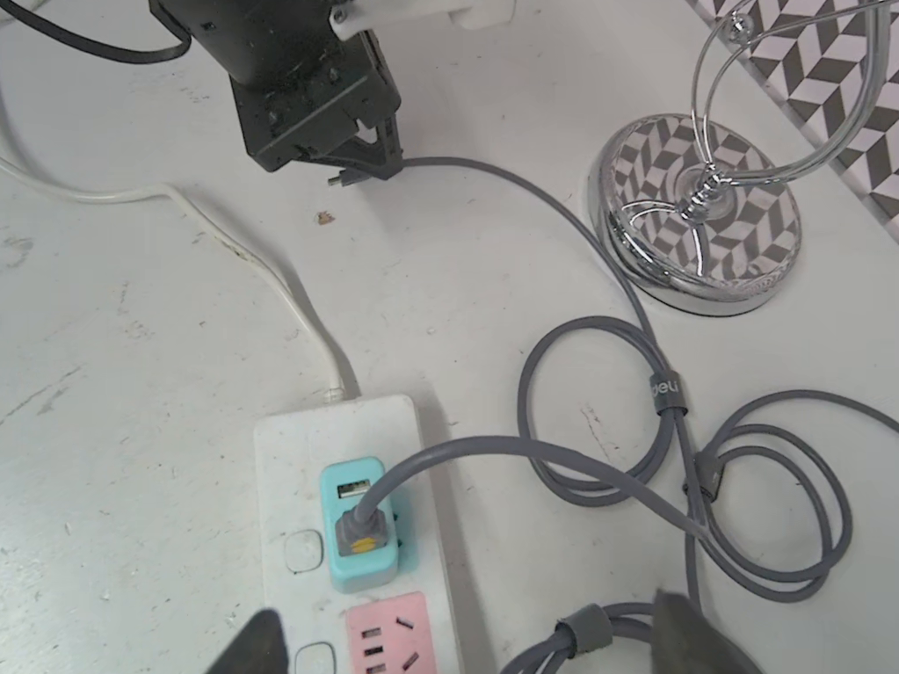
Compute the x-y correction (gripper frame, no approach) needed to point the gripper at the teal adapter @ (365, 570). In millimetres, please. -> It's 25 mm left and 108 mm down in the gripper's frame.
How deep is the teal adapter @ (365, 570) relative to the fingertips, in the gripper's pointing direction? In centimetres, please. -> Estimated 10.2 cm.
